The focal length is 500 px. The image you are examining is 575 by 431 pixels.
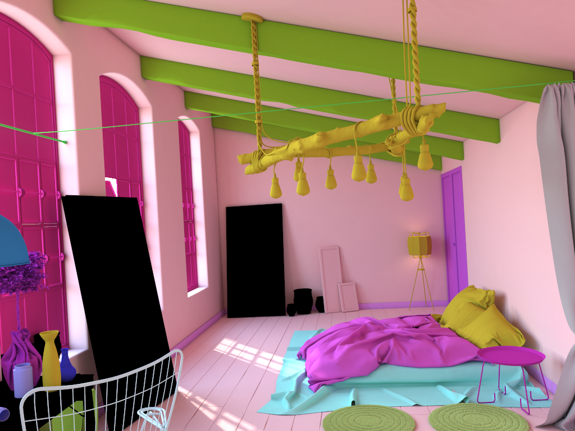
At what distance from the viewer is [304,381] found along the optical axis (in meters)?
5.65

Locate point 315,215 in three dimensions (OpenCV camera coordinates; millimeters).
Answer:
(570, -121, 10014)

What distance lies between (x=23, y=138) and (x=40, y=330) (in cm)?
171

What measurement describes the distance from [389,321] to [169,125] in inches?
170

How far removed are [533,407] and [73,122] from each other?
5105mm

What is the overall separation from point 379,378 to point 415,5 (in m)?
3.69

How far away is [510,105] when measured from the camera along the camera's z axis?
17.7ft

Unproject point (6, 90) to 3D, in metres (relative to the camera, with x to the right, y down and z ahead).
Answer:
(-2.36, -1.10, 4.19)

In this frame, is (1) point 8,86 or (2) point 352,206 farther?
(2) point 352,206

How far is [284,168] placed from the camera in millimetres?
10076

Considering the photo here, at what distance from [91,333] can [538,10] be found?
14.3 ft

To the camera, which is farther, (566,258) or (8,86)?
(8,86)

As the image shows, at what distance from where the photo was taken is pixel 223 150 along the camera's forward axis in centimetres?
1021

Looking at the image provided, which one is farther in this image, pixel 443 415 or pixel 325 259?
pixel 325 259

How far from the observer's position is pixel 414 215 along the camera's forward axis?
9794mm

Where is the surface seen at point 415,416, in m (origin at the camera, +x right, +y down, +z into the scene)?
(1.16, 1.77, 4.52)

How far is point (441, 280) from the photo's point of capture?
975 cm

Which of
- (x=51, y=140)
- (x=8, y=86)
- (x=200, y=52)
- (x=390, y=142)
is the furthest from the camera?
(x=200, y=52)

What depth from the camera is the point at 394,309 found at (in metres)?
9.69

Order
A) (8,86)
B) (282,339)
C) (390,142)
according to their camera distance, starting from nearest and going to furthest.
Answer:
(390,142)
(8,86)
(282,339)

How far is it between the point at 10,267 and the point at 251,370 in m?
3.59

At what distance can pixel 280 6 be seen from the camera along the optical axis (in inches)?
157

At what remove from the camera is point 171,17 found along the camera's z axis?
4446 millimetres
